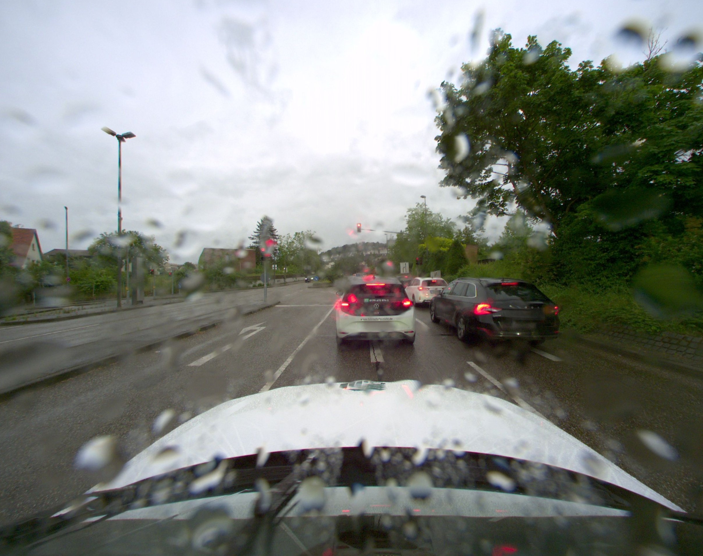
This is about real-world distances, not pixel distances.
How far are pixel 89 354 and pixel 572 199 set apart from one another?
14395mm

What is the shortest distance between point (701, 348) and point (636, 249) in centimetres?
413

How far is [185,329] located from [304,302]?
30.3ft

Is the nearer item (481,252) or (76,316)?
(76,316)

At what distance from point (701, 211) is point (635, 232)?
1.31m

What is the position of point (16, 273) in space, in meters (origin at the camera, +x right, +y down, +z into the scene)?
(-37.92, -0.49, 32.82)

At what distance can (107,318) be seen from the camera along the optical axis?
12.7 m

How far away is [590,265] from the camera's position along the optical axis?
8.37m

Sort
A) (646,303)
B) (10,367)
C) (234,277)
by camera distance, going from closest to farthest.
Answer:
(10,367) → (646,303) → (234,277)

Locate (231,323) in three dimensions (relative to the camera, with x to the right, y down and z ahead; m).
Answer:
(-3.99, 1.51, 9.51)

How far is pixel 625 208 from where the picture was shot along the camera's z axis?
307 inches

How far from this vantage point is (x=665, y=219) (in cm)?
731

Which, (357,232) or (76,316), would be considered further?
(357,232)

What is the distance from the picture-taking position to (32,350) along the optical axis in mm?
6530

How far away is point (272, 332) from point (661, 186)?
10516mm

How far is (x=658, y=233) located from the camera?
7.34 meters

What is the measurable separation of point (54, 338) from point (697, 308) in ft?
51.2

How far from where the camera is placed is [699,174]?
6654 millimetres

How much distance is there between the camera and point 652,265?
673 centimetres

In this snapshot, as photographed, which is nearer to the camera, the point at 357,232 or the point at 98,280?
the point at 357,232

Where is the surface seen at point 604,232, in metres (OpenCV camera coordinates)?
(7.77, -1.37, 8.44)

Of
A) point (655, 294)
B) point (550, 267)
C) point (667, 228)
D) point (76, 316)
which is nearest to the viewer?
point (655, 294)

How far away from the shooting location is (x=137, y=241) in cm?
6919
